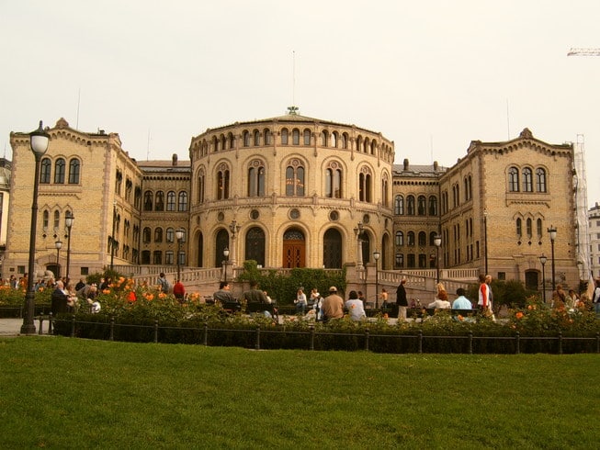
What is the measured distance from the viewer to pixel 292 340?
17.0 meters

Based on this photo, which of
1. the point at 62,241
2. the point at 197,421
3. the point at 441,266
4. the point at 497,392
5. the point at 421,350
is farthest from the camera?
the point at 441,266

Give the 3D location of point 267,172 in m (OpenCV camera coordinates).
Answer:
(-2.79, -4.59, 58.75)

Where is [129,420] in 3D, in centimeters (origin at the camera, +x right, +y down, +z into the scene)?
(-247, 283, 979)

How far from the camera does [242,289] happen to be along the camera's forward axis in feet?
157

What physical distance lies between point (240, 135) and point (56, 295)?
131ft

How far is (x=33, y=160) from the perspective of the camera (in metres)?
57.8

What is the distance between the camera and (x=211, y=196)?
201 ft

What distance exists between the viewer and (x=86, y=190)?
5728 cm

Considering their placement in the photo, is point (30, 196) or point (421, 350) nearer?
point (421, 350)

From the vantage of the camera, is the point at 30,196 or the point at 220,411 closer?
the point at 220,411

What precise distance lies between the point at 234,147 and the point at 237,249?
30.6 feet

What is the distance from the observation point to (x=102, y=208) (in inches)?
2243

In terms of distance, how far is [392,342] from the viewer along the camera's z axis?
1711 cm

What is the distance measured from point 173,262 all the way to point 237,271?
71.1 ft

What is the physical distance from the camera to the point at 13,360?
13.5 m

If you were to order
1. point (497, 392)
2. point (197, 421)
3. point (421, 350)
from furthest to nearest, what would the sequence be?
point (421, 350) > point (497, 392) > point (197, 421)

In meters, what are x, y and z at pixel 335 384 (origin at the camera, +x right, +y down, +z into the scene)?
(0.66, 2.95, 12.52)

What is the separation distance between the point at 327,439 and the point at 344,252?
162 feet

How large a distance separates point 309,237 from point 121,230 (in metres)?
17.5

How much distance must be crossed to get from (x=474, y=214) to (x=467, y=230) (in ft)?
8.92

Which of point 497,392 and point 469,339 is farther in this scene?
point 469,339

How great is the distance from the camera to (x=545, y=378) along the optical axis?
1324cm
